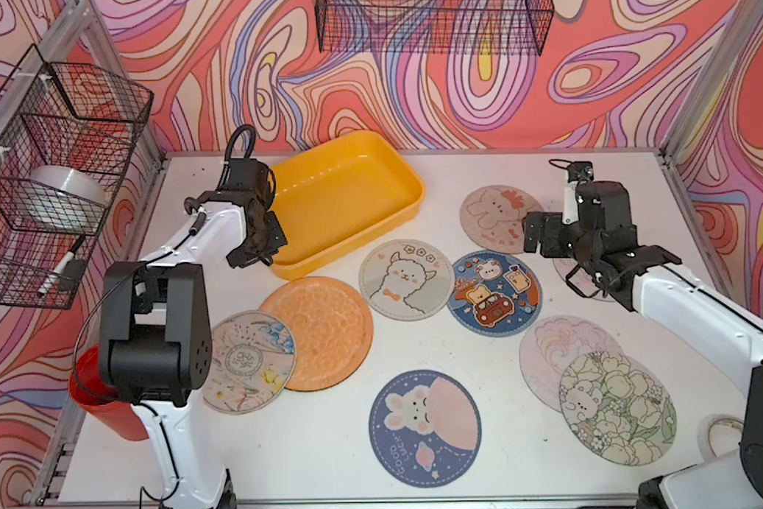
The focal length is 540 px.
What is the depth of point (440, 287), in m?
1.006
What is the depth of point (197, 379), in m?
0.536
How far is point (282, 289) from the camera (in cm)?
100.8
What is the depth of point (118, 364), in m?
0.518
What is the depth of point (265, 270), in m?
1.027
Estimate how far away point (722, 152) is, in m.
1.086
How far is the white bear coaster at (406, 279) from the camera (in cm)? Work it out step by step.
Real size ≈ 18.2 cm
Endpoints: (357, 279), (454, 279)
Size in the image = 454 - 357 = 97 px
Distance = focal length * real size / size in the image = 540 * 18.2 / 97 = 101.3 cm
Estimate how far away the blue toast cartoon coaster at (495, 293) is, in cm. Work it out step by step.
Real size ≈ 17.9 cm
Endpoints: (447, 293), (543, 293)
Size in the image = 543 - 447 = 96 px
Distance = focal length * real size / size in the image = 540 * 17.9 / 96 = 100.7 cm
